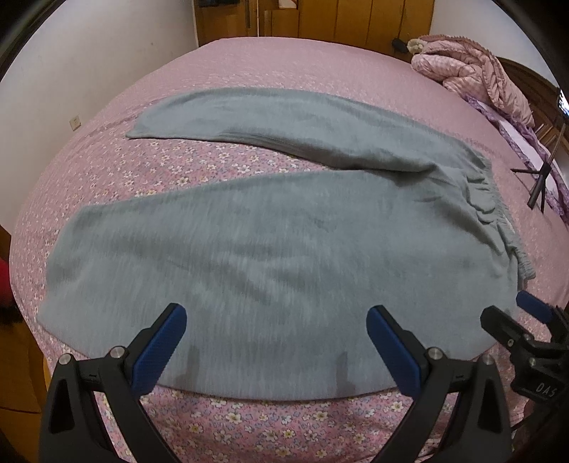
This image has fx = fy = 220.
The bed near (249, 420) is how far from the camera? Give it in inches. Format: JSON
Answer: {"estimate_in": 5}
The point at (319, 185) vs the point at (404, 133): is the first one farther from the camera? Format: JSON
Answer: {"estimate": false}
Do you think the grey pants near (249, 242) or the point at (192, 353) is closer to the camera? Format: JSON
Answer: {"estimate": "point at (192, 353)"}
